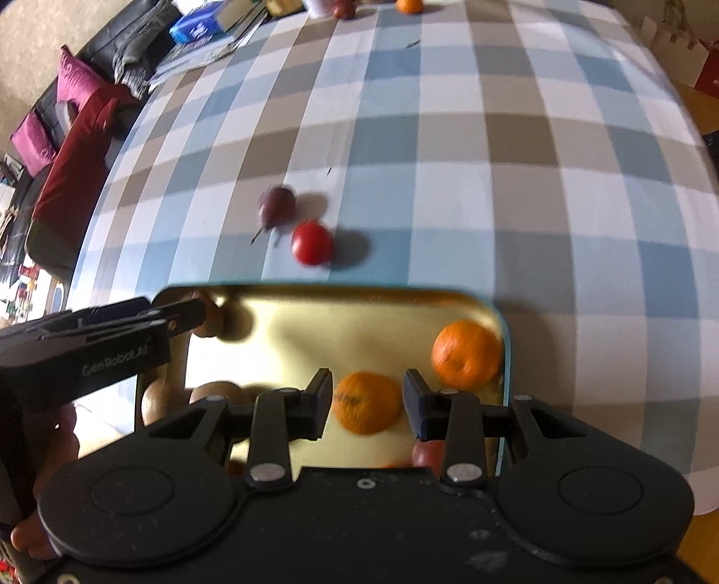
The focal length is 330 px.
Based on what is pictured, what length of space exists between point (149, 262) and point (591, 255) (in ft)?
1.475

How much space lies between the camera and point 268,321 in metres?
0.268

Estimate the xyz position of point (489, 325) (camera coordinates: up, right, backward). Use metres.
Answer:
(-0.020, 0.082, -0.216)

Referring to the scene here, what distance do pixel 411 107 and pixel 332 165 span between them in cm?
10.2

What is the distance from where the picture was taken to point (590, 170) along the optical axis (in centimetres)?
23.2

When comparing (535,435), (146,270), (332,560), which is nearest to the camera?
(332,560)

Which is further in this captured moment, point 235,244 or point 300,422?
point 235,244

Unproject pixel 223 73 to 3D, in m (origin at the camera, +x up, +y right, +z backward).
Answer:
(0.364, -0.236, -0.421)

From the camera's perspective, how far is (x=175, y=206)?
35.0 centimetres

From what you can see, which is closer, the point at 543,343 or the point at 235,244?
the point at 543,343

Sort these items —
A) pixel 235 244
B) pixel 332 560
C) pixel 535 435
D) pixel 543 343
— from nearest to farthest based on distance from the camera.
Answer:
1. pixel 332 560
2. pixel 535 435
3. pixel 543 343
4. pixel 235 244

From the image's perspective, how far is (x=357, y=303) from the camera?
24.9 cm

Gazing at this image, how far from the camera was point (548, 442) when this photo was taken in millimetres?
62

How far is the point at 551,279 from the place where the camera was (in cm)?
22.1

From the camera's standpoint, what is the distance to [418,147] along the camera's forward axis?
0.280m

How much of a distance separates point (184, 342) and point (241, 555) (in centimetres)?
29.8

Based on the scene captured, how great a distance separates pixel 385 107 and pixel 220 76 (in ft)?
1.079

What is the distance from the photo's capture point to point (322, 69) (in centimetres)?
35.1

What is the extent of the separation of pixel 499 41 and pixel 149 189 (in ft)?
1.637

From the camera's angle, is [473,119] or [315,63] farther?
[315,63]

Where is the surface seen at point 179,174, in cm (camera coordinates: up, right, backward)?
(15.8, -24.6, -36.7)

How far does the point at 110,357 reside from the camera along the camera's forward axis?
0.339 feet

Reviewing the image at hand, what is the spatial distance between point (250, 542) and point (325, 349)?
21.2 cm
